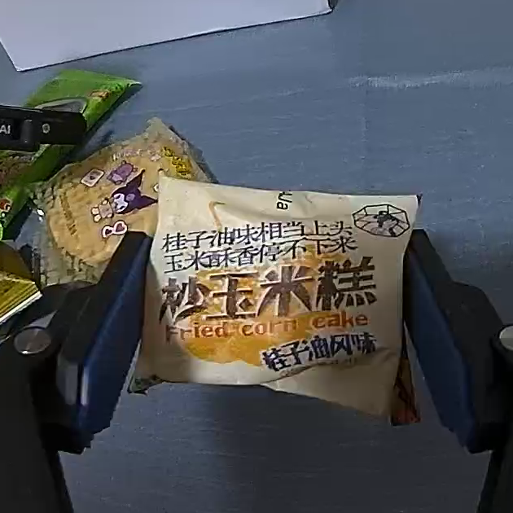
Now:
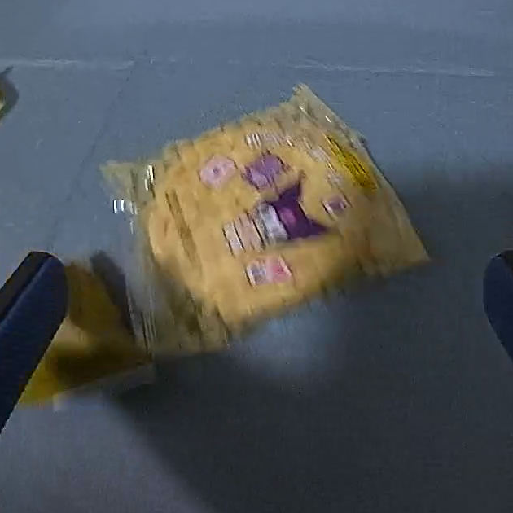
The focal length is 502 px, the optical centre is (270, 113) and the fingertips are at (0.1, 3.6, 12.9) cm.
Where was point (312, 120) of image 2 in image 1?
[157, 139]
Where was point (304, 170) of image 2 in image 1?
[145, 169]
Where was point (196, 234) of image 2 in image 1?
[76, 217]
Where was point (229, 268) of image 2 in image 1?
[93, 232]
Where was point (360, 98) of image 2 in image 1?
[200, 123]
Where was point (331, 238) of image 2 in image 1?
[154, 205]
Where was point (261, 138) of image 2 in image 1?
[122, 154]
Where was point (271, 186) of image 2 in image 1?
[123, 181]
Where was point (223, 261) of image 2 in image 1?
[90, 229]
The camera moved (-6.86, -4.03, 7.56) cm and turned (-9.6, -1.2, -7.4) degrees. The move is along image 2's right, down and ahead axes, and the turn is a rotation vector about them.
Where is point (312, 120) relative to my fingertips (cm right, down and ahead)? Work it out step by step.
In image 1: (157, 139)
Lens distortion: small
Without the rotation = (157, 139) rotated by (9.6, 1.2, 7.4) degrees = (170, 41)
Shift in x = 170 − 312 = -142 px
Pixels from centre = 170 − 270 = -100 px
Depth = (focal length × move right − pixels from centre × move ahead) / shift = (502 × (-6.86) − (-100) × 7.56) / (-142) = (-3443.72 − (-756)) / (-142) = -2687.72 / (-142) = 18.9 cm
Right of the camera = (x − centre x) × depth / focal length = (312 − 270) × 18.9 / 502 = 1.6 cm
Down from the camera = (y − centre y) × depth / focal length = (120 − 113) × 18.9 / 502 = 0.3 cm
From the fingertips = (right, down, depth) − fingertips = (1.6, 0.3, 18.9) − (0.1, 3.6, 12.9) = (1.5, -3.3, 6.0) cm
If I closed now, would that point be between the fingertips? no
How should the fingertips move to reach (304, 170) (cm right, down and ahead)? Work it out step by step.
In image 1: (145, 169)
Lens distortion: small
Without the rotation = (145, 169) rotated by (9.6, 1.2, 7.4) degrees = (156, 69)
Shift in x = 156 − 304 = -148 px
Pixels from centre = 156 − 270 = -114 px
Depth = (focal length × move right − pixels from centre × move ahead) / shift = (502 × (-6.86) − (-114) × 7.56) / (-148) = (-3443.72 − (-861.84)) / (-148) = -2581.88 / (-148) = 17.4 cm
Right of the camera = (x − centre x) × depth / focal length = (304 − 270) × 17.4 / 502 = 1.2 cm
Down from the camera = (y − centre y) × depth / focal length = (170 − 113) × 17.4 / 502 = 2.0 cm
From the fingertips = (right, down, depth) − fingertips = (1.2, 2.0, 17.4) − (0.1, 3.6, 12.9) = (1.1, -1.6, 4.5) cm
If I closed now, would that point be between the fingertips? no
